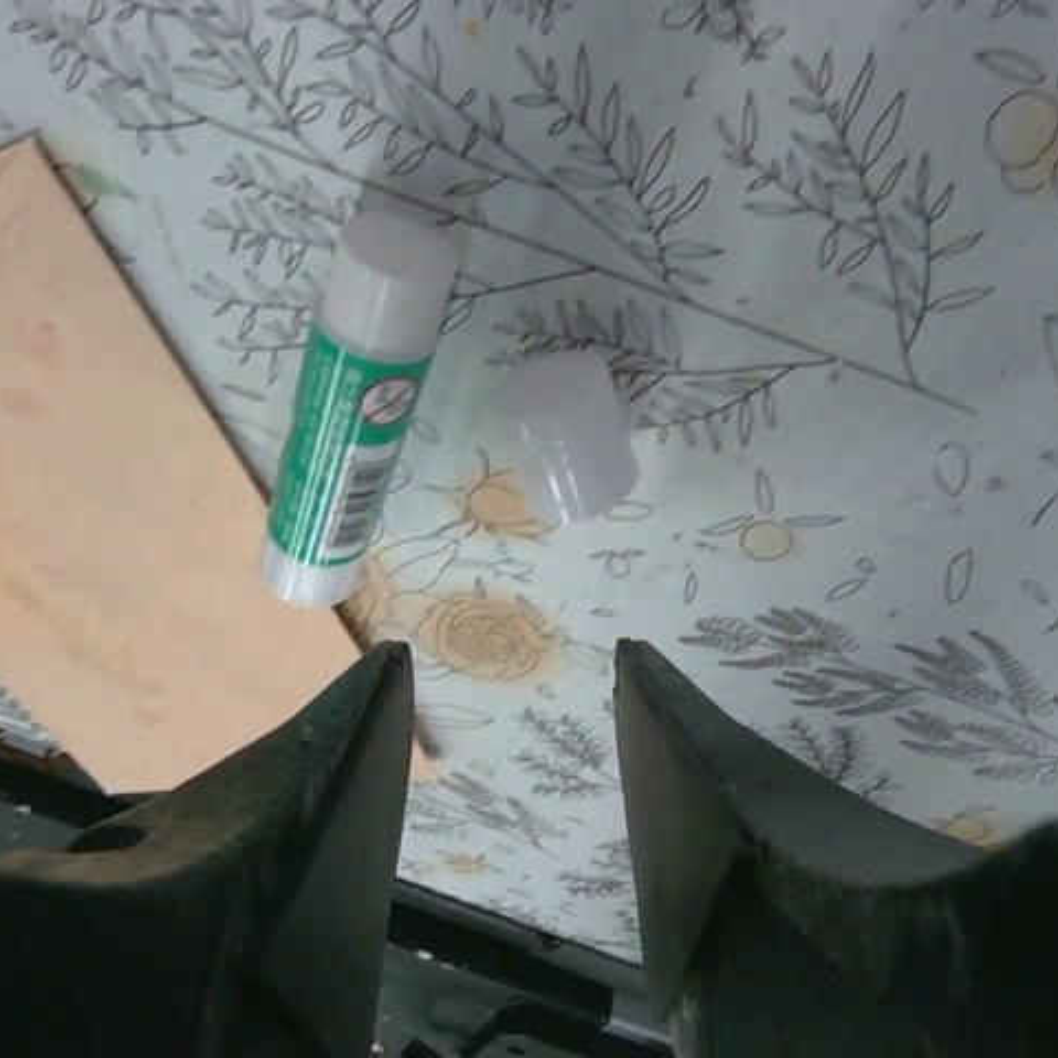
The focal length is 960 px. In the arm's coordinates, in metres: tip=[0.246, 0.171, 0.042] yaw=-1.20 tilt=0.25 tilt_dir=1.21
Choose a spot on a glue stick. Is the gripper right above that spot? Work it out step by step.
Glue stick: at (373, 336)
Spot straight below the gripper: (549, 514)
Offset right in the image ≈ -0.024 m
Offset up in the image ≈ 0.044 m
Image right, in the arm's axes = (cos(yaw), sin(yaw)) = (cos(-1.20), sin(-1.20)) = (0.362, -0.932)
Image up, in the arm's axes = (-sin(yaw), cos(yaw)) = (0.932, 0.362)
Move = offset right × image right + offset up × image up = -0.024 × (0.362, -0.932) + 0.044 × (0.932, 0.362) = (0.032, 0.038) m
Target = tip + move = (0.246, 0.171) + (0.032, 0.038) = (0.278, 0.209) m
Distance to move = √(0.032² + 0.038²) = 0.050 m
Lined up (within 0.02 m)? 0.050 ≥ 0.02, so no
